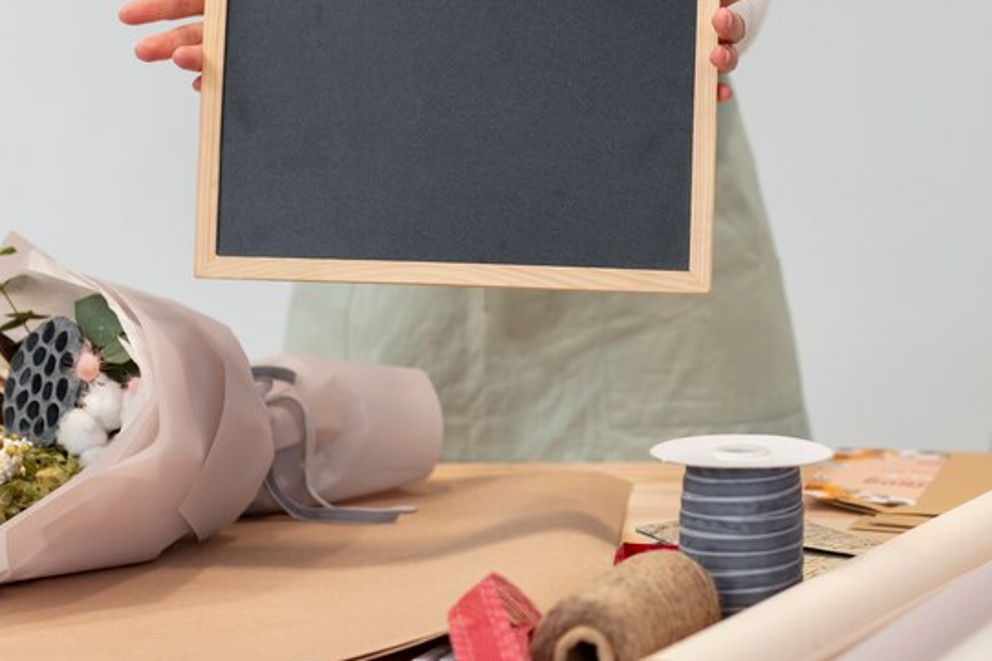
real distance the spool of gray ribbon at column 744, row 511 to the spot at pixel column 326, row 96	0.48 meters
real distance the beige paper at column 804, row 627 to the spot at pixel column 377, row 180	0.55 meters
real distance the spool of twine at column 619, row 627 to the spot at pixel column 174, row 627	0.33 meters
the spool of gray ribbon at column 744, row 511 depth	1.45 meters
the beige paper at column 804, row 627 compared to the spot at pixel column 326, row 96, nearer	the beige paper at column 804, row 627
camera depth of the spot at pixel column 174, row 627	1.52 meters
